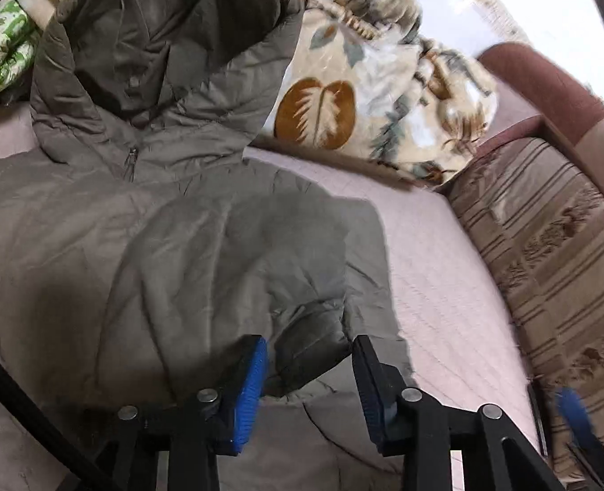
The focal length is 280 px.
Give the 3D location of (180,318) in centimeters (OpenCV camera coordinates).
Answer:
(-6.2, 3.6, 12.6)

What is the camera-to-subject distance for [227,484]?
0.369 ft

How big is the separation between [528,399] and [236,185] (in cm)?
57.9

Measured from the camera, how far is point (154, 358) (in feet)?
0.367

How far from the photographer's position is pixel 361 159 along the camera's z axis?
40.6 cm

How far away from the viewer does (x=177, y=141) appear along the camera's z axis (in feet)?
0.790

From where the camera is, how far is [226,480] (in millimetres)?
114

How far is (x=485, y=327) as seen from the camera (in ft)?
1.186

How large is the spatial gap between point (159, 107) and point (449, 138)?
480mm

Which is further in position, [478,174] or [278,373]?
[478,174]

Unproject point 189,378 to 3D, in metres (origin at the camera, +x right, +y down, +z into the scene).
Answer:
(-0.055, 0.063, 0.114)

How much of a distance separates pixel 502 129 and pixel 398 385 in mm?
660

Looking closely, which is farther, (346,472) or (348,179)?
(348,179)

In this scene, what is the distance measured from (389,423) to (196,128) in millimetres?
283

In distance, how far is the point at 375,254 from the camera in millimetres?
249

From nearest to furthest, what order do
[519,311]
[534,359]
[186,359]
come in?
1. [186,359]
2. [534,359]
3. [519,311]

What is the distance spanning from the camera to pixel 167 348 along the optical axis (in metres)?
0.115

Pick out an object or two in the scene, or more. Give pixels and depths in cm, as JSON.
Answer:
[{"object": "sleeve cuff", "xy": [308, 352], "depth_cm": 13.2}, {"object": "pink quilted bed", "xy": [437, 276], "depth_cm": 37.7}, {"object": "olive-grey hooded puffer jacket", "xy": [156, 240], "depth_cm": 15.5}]
